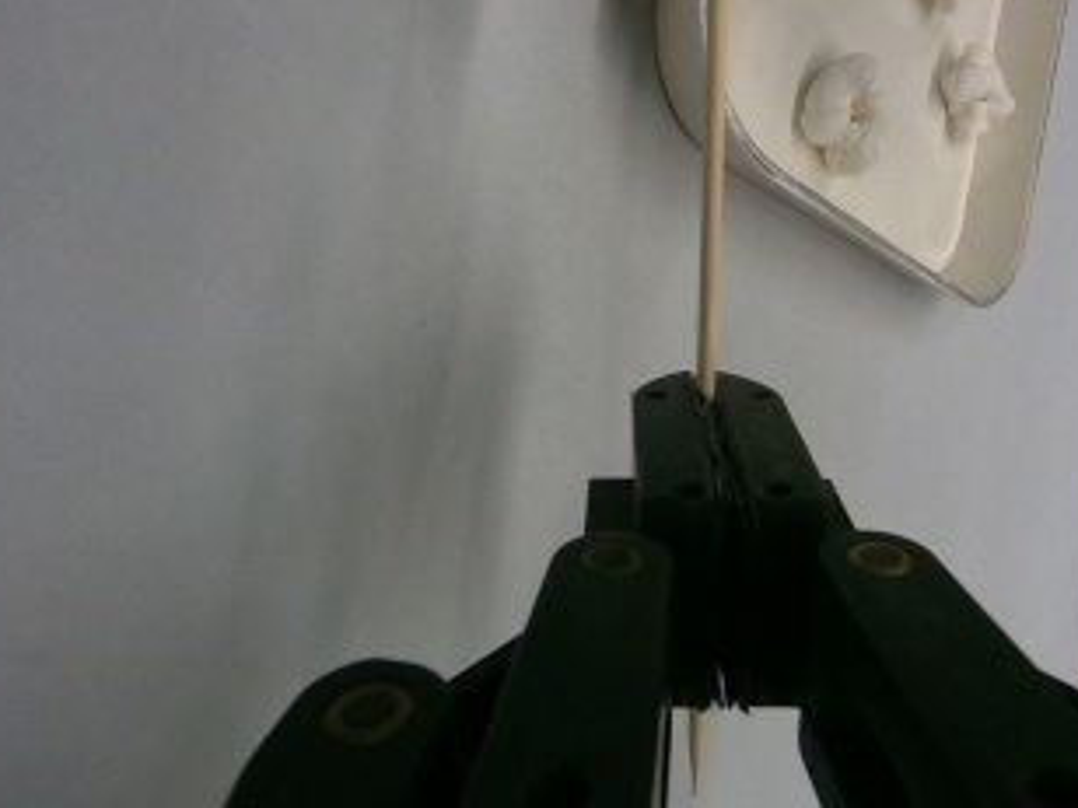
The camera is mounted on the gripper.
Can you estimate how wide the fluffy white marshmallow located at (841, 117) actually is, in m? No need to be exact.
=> 0.02 m
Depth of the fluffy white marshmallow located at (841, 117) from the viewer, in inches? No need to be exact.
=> 7 in
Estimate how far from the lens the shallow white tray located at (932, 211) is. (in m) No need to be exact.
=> 0.22 m
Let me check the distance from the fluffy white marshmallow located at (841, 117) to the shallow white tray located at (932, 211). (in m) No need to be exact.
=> 0.07 m
